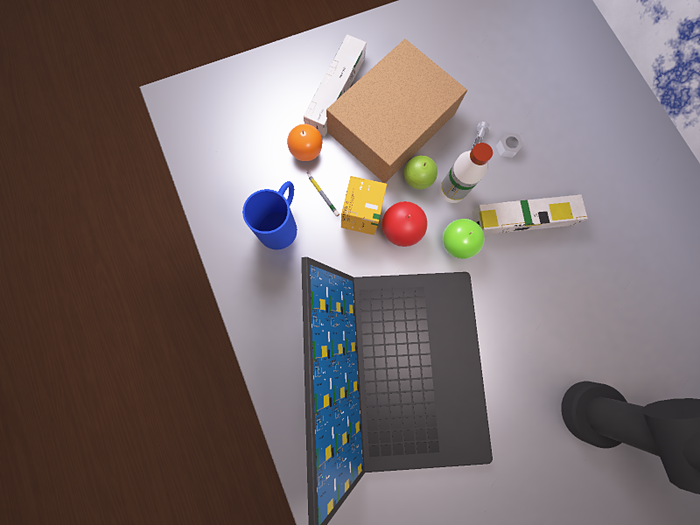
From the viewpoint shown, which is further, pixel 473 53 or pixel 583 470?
pixel 473 53

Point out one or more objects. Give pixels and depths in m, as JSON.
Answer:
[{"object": "mug", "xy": [271, 215], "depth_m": 0.642}, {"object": "bolt", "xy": [481, 130], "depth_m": 0.675}, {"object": "laptop", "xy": [388, 379], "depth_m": 0.584}, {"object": "box", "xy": [530, 214], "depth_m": 0.622}]

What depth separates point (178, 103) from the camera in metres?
0.685

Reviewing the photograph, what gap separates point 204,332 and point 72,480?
2.314ft

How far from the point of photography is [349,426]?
51.3 cm

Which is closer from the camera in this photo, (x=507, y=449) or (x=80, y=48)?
(x=507, y=449)

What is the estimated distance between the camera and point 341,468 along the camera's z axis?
1.537 feet

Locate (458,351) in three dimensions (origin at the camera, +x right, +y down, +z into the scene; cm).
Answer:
(18.2, 14.8, 59.7)

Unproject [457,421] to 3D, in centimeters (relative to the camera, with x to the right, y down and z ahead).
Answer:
(17.2, 25.5, 57.5)

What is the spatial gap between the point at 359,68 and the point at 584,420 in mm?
736

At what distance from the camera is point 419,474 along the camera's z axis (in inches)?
22.38

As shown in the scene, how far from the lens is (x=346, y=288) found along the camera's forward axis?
57.3 centimetres

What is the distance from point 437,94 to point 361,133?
154mm

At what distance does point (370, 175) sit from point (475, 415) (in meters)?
0.450

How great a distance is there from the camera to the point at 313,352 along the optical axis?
1.401ft

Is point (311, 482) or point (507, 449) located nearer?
point (311, 482)

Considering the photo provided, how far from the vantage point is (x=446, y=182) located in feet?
2.039

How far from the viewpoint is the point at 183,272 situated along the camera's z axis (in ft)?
4.967
